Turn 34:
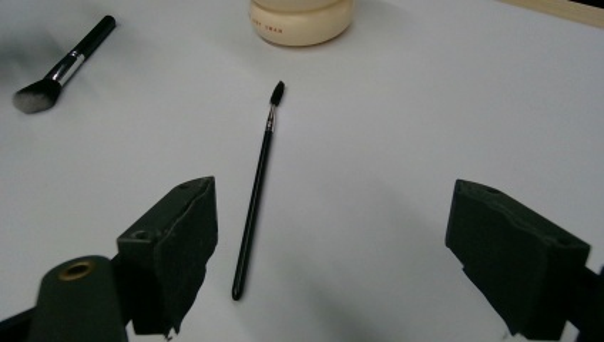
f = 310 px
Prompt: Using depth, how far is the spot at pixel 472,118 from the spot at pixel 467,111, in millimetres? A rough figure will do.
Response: The actual distance between the spot at pixel 472,118 and the spot at pixel 467,111 is close to 7 millimeters.

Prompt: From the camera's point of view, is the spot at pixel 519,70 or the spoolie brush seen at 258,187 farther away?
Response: From the camera's viewpoint, the farther of the spoolie brush seen at 258,187 and the spot at pixel 519,70 is the spot at pixel 519,70.

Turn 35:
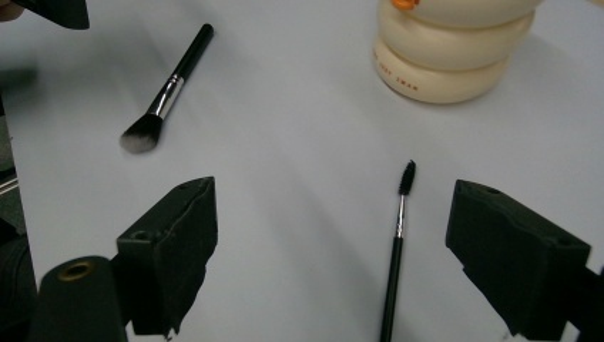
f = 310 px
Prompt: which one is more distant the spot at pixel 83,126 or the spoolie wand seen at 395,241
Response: Of the spot at pixel 83,126 and the spoolie wand seen at 395,241, the more remote from the camera is the spot at pixel 83,126.

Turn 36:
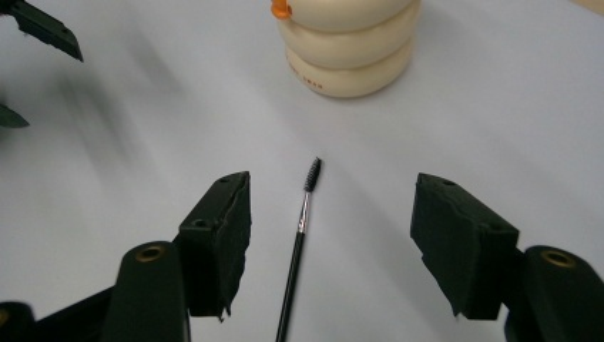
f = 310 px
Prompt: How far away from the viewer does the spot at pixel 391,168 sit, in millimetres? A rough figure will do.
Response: The z-distance from the camera to the spot at pixel 391,168 is 220 millimeters.

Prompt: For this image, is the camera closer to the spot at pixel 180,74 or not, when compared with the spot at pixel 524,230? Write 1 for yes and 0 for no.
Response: 0

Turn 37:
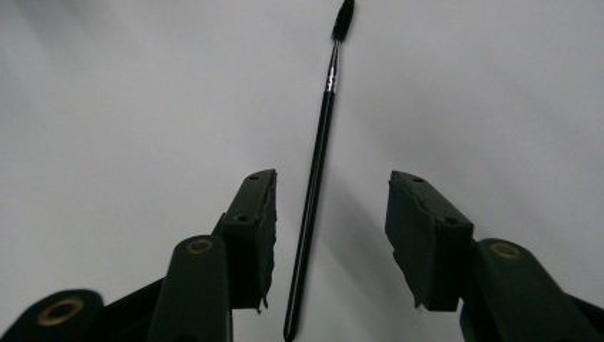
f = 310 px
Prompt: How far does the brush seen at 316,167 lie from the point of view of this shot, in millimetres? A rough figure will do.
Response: The picture puts the brush seen at 316,167 at a depth of 146 millimeters.

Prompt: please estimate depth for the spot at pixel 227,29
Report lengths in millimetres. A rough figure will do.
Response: The depth of the spot at pixel 227,29 is 174 millimeters.

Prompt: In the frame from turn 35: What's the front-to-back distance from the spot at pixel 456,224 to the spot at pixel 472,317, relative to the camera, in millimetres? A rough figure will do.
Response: The front-to-back separation from the spot at pixel 456,224 back to the spot at pixel 472,317 is 77 millimeters.

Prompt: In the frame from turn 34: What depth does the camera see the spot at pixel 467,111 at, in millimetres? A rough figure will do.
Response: The spot at pixel 467,111 is at a depth of 220 millimeters.

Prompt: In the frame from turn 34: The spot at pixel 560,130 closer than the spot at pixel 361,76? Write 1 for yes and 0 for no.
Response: 1

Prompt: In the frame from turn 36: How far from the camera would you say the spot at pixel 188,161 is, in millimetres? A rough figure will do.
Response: The camera sees the spot at pixel 188,161 at a depth of 255 millimeters.

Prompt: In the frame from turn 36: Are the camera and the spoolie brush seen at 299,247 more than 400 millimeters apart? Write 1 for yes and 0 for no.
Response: 0

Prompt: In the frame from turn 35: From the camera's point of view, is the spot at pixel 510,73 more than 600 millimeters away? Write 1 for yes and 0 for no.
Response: 0

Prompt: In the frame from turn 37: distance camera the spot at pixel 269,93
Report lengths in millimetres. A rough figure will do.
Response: Along the camera's viewing axis, the spot at pixel 269,93 is 161 millimeters out.

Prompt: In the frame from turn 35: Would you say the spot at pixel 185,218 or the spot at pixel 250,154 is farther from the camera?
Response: Comparing the spot at pixel 185,218 with the spot at pixel 250,154, the object at greater depth is the spot at pixel 250,154.

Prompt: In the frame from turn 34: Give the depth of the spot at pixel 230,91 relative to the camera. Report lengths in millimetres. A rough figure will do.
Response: From the lens, the spot at pixel 230,91 is about 258 millimeters away.

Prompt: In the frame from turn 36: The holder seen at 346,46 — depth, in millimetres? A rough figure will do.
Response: The depth of the holder seen at 346,46 is 198 millimeters.

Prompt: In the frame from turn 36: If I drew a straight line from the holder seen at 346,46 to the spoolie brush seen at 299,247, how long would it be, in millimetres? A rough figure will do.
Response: As the crow flies, the holder seen at 346,46 to the spoolie brush seen at 299,247 is 135 millimeters.

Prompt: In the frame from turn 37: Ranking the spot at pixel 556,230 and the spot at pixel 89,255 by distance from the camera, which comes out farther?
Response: Between the spot at pixel 556,230 and the spot at pixel 89,255, the one lying at greater depth is the spot at pixel 89,255.

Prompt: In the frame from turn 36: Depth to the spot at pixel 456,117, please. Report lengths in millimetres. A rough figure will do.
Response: Measured from the camera, the spot at pixel 456,117 is 226 millimeters away.

